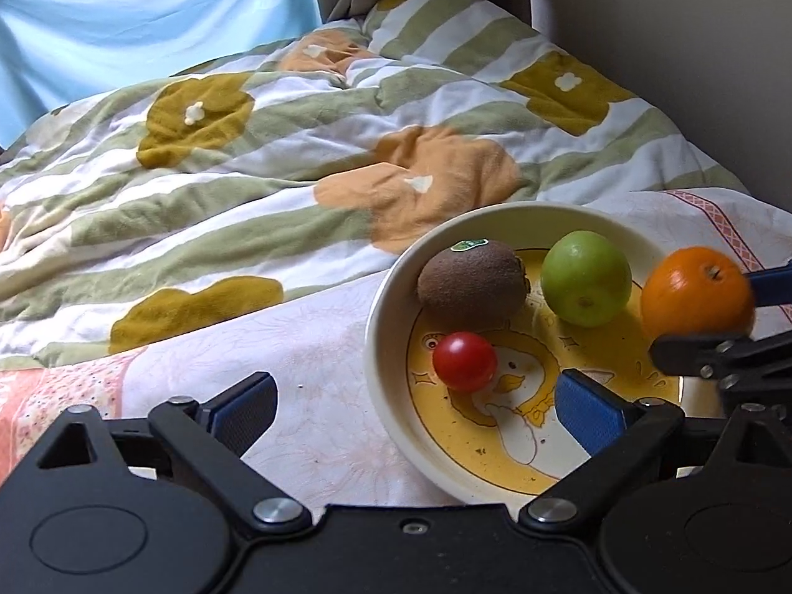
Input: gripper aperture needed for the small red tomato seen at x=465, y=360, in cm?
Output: 3 cm
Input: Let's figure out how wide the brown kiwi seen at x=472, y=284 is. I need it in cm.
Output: 6 cm
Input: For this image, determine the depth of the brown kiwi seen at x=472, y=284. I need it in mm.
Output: 250 mm
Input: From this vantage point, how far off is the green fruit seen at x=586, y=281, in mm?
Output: 234 mm
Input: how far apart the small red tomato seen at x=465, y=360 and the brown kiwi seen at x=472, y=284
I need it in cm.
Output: 4 cm
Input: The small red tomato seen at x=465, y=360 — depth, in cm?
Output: 23 cm
